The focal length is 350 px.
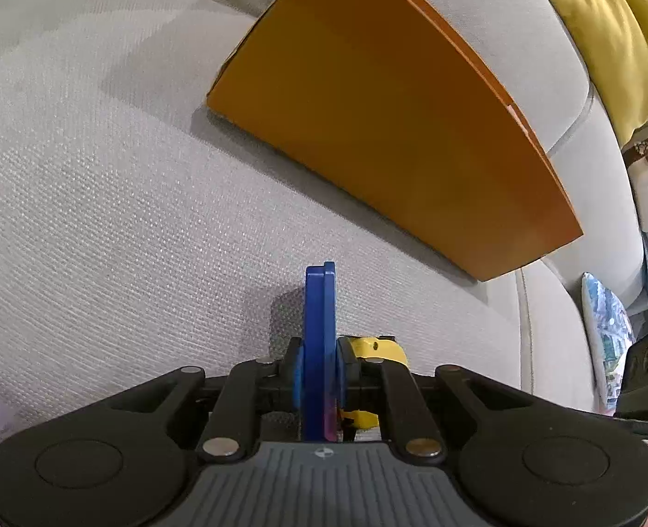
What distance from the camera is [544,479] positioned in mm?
42

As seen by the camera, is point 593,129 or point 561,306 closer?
point 593,129

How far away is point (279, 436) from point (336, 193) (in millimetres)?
145

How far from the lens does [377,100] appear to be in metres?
0.15

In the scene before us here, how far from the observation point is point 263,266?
0.529 feet

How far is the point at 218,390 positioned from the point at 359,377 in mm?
42

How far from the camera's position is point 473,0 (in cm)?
26.5

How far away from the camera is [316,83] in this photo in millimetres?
147

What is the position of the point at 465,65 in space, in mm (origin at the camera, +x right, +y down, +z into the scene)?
(66, -92, 131)

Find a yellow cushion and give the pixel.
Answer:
[622, 33]

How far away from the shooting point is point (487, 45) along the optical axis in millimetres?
303

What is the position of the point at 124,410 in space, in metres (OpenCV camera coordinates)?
(-0.046, 0.034, 0.064)

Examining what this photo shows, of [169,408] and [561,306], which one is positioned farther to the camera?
[561,306]

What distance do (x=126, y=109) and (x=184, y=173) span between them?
0.163 ft

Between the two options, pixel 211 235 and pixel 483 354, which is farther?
pixel 483 354

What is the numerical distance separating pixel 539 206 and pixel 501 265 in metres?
0.08

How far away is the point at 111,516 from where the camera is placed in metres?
0.04

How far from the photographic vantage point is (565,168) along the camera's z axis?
43.6cm

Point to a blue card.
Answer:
(320, 325)
